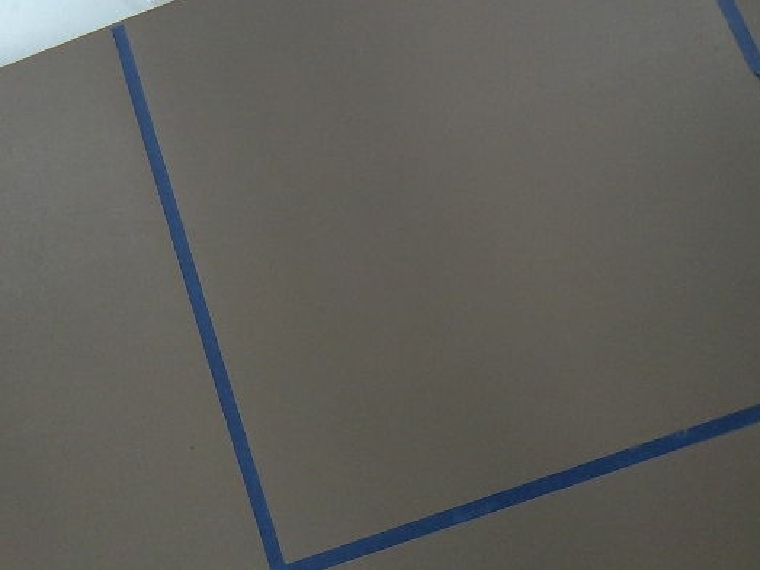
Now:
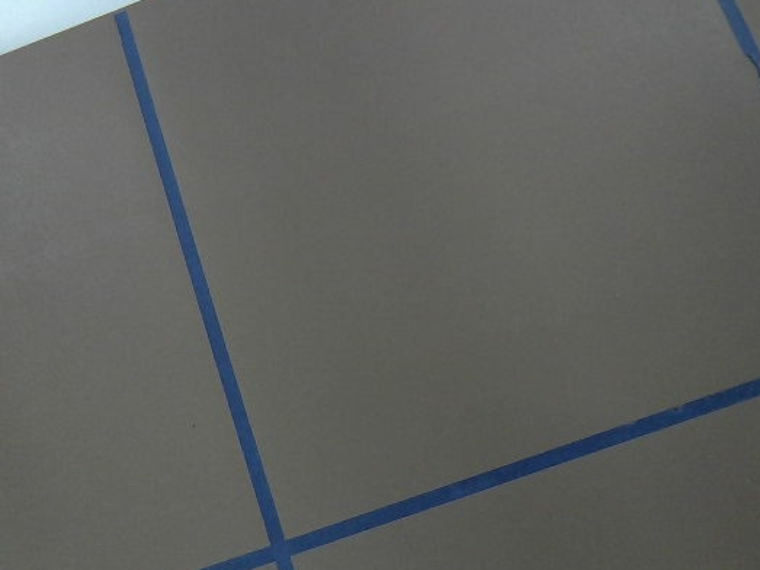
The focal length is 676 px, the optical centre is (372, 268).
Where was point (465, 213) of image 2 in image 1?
[468, 232]
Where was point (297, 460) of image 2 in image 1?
[297, 483]
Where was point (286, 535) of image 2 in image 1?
[286, 560]
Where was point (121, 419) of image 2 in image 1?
[119, 440]
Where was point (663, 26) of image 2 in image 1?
[669, 43]
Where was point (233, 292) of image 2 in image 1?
[232, 312]
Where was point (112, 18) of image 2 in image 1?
[110, 31]
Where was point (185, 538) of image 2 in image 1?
[184, 562]
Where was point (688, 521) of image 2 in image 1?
[692, 547]
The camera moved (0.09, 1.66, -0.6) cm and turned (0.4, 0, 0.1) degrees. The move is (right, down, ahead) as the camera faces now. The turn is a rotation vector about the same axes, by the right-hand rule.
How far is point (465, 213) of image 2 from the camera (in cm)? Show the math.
In image 1: (468, 232)
Lens distortion: small
With the camera's turn undone = (468, 232) rotated by (-0.4, 0, -0.1) degrees = (468, 237)
Shift in y = 237 - 213 = 24 px
Pixels from centre = 237 - 268 = -31 px
Depth = (focal length * move down - pixels from centre * move ahead) / shift = (676 * 1.66 - (-31) * (-0.6)) / 24 = (1122.16 - 18.6) / 24 = 1103.56 / 24 = 46.0 cm
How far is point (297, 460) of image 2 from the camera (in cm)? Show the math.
In image 1: (297, 483)
Lens distortion: small
With the camera's turn undone = (297, 483) rotated by (-0.4, 0, -0.1) degrees = (297, 488)
Shift in y = 488 - 460 = 28 px
Pixels from centre = 488 - 268 = 220 px
Depth = (focal length * move down - pixels from centre * move ahead) / shift = (676 * 1.66 - 220 * (-0.6)) / 28 = (1122.16 - (-132)) / 28 = 1254.16 / 28 = 44.8 cm
